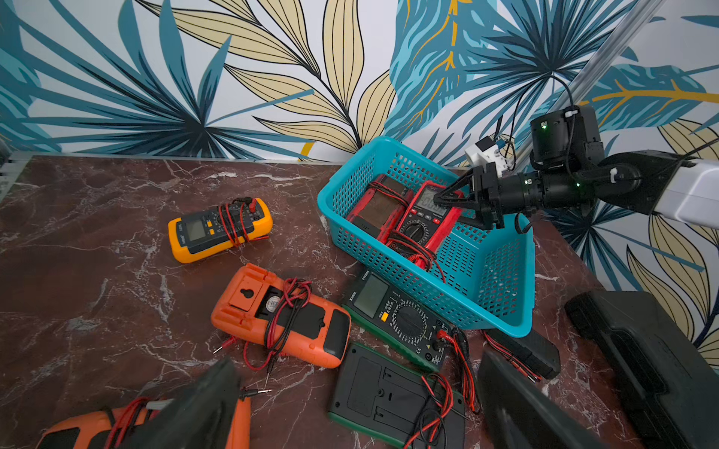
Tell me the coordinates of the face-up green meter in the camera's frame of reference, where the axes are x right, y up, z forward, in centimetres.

(3.8, -12.6, 39.2)

